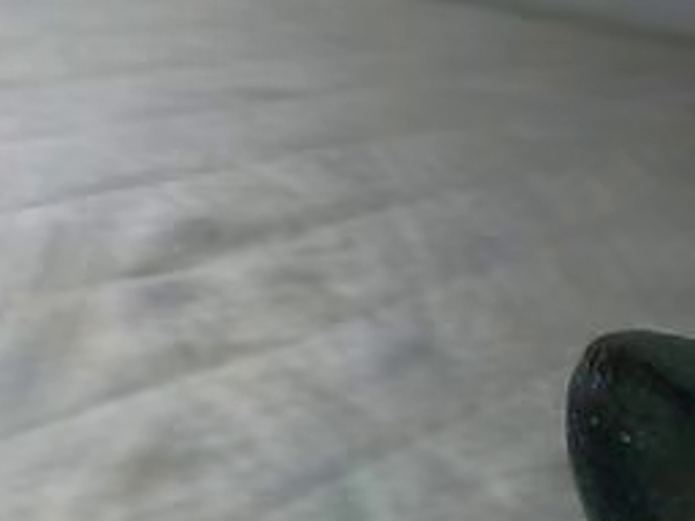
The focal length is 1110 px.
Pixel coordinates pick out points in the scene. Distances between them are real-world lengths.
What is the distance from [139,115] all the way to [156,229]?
0.194m

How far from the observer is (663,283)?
0.796 meters

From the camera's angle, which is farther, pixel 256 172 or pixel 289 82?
pixel 289 82

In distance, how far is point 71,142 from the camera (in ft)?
2.462

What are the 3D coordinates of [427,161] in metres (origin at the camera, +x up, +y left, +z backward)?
(0.078, -0.060, -0.890)

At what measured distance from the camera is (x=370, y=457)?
0.512m

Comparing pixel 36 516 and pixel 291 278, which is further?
pixel 291 278

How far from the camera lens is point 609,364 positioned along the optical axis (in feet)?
0.333

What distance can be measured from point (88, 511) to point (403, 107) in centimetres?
63.7

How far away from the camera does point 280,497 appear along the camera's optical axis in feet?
1.532

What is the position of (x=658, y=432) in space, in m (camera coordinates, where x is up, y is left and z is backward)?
(-0.014, -0.024, -0.092)

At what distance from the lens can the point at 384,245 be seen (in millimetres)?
727

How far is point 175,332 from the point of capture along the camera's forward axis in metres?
0.564

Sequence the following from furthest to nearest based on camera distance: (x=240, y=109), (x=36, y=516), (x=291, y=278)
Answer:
1. (x=240, y=109)
2. (x=291, y=278)
3. (x=36, y=516)

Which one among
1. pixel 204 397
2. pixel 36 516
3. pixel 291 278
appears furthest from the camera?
pixel 291 278

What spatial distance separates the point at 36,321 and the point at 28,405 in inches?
2.86

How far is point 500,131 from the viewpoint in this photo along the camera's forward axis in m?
1.012

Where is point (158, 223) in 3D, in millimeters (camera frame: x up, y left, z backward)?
(22, 116, -671)

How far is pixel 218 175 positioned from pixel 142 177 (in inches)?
2.34

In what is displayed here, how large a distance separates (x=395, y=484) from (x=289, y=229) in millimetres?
251

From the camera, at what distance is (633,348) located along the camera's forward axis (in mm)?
98

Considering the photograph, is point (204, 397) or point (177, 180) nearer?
point (204, 397)

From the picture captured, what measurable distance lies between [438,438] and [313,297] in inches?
5.21
